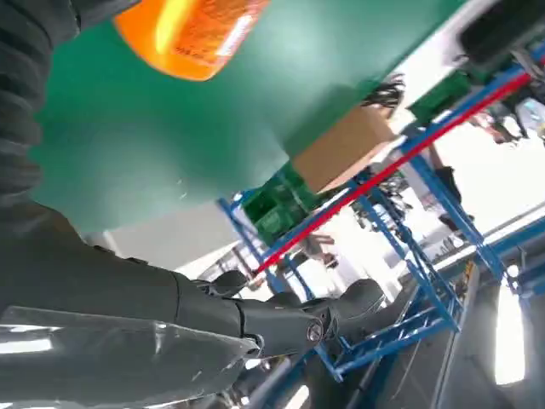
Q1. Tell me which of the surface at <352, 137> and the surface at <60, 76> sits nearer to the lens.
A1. surface at <60, 76>

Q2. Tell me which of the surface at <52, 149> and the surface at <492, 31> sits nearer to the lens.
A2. surface at <52, 149>

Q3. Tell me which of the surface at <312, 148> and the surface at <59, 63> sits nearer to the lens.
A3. surface at <59, 63>

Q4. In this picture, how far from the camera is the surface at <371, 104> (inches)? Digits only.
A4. 35.2

